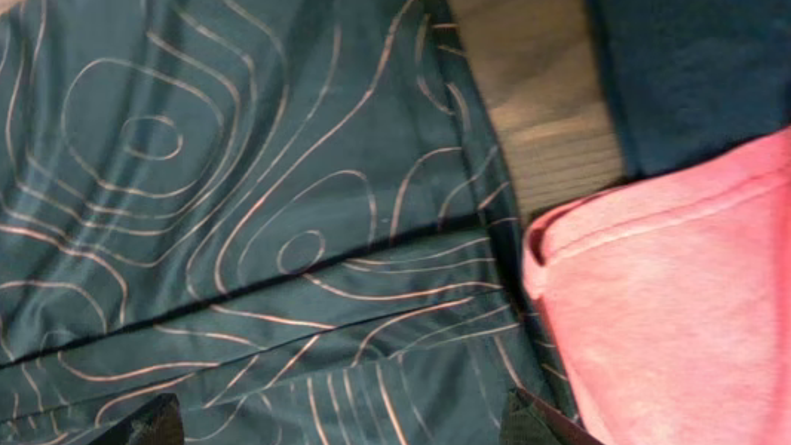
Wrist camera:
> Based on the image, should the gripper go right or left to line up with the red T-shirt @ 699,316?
right
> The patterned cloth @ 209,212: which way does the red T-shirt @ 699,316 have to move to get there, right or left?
left
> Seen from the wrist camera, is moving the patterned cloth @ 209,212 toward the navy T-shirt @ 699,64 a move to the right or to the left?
right
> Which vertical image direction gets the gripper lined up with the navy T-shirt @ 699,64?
up
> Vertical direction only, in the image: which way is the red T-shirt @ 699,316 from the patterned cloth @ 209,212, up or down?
down
